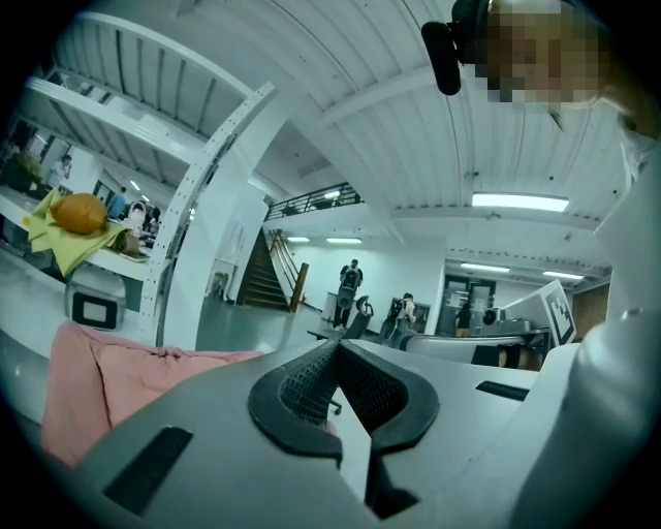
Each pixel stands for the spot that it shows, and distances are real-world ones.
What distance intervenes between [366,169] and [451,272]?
3.98 m

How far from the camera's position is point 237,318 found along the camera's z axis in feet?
7.14

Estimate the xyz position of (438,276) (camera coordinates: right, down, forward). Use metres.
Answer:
(2.236, 0.273, 3.030)

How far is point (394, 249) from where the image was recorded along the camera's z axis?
3742 millimetres

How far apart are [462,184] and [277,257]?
4292 millimetres

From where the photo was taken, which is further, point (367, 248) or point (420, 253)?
point (367, 248)

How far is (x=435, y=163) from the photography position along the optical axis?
60.02 inches

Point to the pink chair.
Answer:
(104, 382)

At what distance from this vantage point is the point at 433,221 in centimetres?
264.2

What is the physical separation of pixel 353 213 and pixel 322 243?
1866 millimetres

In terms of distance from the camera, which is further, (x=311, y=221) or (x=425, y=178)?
(x=311, y=221)

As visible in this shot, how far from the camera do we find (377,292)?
367.3cm

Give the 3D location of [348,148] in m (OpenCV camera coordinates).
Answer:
(0.165, -1.441, 1.683)

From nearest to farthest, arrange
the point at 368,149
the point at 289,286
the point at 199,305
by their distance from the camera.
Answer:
the point at 199,305
the point at 368,149
the point at 289,286

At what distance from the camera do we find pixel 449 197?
1956mm

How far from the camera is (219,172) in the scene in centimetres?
76.3

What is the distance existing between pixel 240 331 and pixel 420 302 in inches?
133.82

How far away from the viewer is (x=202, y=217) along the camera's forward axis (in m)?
0.74
